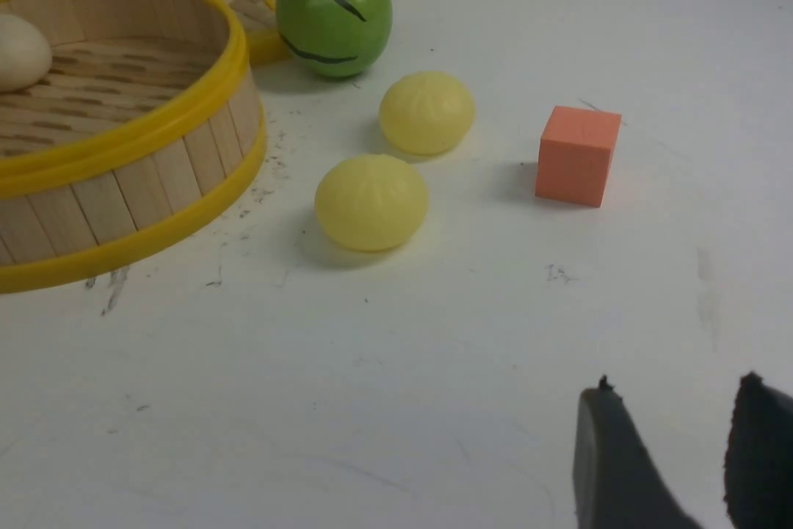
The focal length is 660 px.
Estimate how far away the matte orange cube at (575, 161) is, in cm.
33.0
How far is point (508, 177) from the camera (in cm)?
36.4
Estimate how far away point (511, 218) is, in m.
0.338
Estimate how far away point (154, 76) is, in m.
0.410
